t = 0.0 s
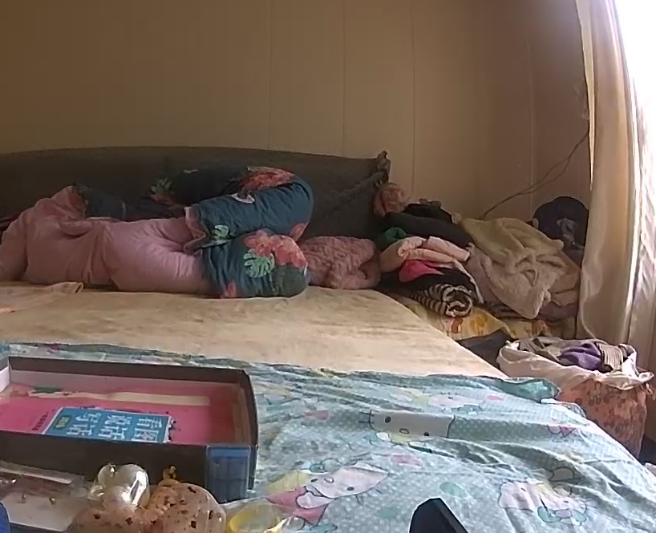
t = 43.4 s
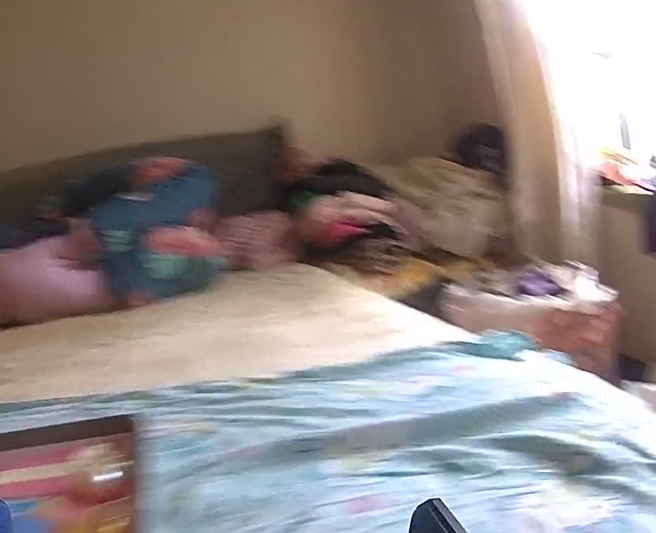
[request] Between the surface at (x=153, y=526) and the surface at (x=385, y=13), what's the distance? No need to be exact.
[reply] Around 288 cm
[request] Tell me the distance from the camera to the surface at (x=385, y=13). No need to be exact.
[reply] Around 259 cm
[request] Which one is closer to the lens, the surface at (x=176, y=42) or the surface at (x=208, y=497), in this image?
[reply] The surface at (x=208, y=497)
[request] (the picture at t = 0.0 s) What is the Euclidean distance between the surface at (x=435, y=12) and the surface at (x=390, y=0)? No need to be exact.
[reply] Around 28 cm
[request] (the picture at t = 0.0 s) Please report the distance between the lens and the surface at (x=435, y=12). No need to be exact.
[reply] Around 264 cm
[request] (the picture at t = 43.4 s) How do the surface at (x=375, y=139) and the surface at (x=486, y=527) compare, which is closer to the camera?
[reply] The surface at (x=486, y=527)
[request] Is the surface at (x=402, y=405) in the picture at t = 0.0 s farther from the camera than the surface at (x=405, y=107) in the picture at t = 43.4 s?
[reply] No
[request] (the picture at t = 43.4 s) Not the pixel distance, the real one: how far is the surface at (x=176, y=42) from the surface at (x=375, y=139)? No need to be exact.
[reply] Around 114 cm
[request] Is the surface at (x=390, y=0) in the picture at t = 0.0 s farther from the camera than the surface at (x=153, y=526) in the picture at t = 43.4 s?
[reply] Yes
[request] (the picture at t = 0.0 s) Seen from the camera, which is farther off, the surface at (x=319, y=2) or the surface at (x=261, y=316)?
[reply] The surface at (x=319, y=2)
